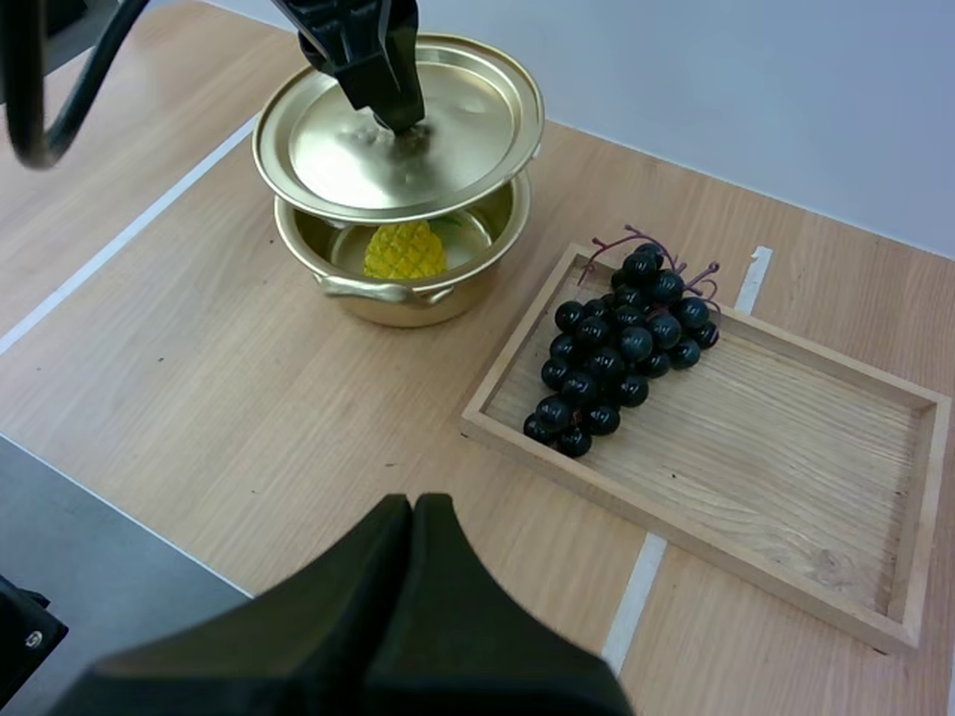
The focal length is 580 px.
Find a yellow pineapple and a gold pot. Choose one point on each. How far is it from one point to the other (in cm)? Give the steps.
Yellow pineapple: pixel (403, 249), depth ≈ 37.9 cm
Gold pot: pixel (479, 231), depth ≈ 43.1 cm
Gap in the image plane ≈ 5.5 cm
Depth gap = 43.1 - 37.9 = 5.2 cm
Total distance = sqrt(gap in the image plane^2 + depth gap^2) = sqrt(5.5^2 + 5.2^2) = 7.6 cm
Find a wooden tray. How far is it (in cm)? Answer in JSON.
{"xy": [781, 458], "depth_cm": 35.4}
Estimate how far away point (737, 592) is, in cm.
32.1
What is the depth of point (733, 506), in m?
0.338
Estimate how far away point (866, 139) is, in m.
0.410
